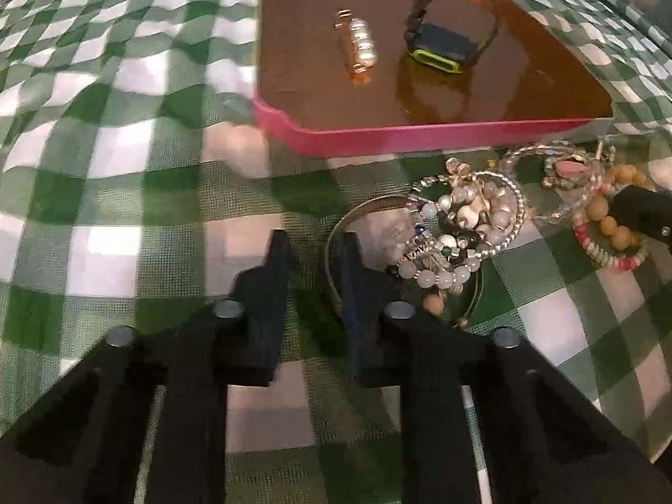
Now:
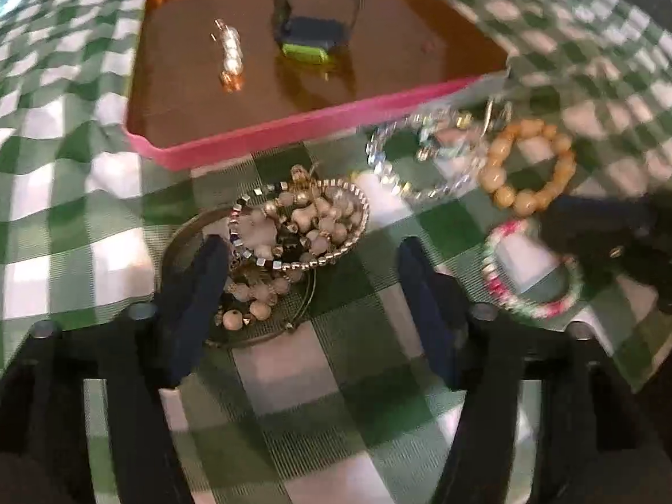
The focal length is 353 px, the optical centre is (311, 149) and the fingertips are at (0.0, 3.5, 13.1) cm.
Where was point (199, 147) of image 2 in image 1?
[341, 135]
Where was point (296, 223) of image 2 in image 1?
[465, 219]
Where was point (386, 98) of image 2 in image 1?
[516, 122]
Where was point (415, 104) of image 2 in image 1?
[540, 132]
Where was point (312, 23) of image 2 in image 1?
[444, 33]
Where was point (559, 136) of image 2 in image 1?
[647, 185]
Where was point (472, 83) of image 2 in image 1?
[588, 123]
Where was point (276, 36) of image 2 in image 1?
[408, 38]
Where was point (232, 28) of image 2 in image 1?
[362, 21]
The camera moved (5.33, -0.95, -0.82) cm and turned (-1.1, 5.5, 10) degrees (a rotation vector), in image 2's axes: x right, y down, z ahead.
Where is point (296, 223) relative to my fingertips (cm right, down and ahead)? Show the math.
In image 1: (465, 219)
Lens distortion: large, but it has little effect on this depth
Without the rotation = (465, 219) rotated by (1.1, -5.5, -10) degrees = (435, 186)
Parallax in x = 435 - 296 = 139 px
Pixels from centre = 435 - 311 = 124 px
Depth = (focal length * move right - pixels from centre * move ahead) / parallax = (353 * 5.33 - 124 * (-0.82)) / 139 = (1881.49 - (-101.68)) / 139 = 1983.17 / 139 = 14.3 cm
Right of the camera = (x - centre x) * depth / focal length = (296 - 311) * 14.3 / 353 = -0.6 cm
Down from the camera = (y - centre y) * depth / focal length = (223 - 149) * 14.3 / 353 = 3.0 cm
Offset = (right, down, depth) - fingertips = (-0.6, 3.0, 14.3) - (0.0, 3.5, 13.1) = (-0.6, -0.5, 1.2) cm
If I closed now, would that point be between the fingertips? maybe
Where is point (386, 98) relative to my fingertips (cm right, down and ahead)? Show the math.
In image 1: (516, 122)
Lens distortion: too large to triangulate
Depth by eye ~ 18.2 cm
Right of the camera ~ 4.0 cm
Down from the camera ~ -2.7 cm
Offset = (right, down, depth) - fingertips = (4.0, -2.7, 18.2) - (0.0, 3.5, 13.1) = (4.0, -6.2, 5.1) cm
If I closed now, would that point be between the fingertips? no
